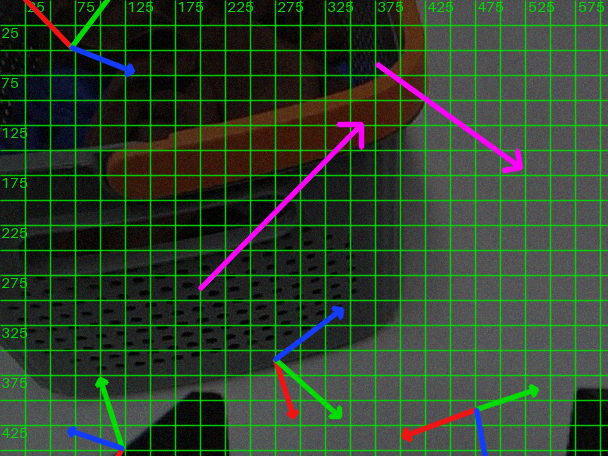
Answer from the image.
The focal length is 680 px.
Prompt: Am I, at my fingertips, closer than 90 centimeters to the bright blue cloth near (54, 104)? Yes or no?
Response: yes

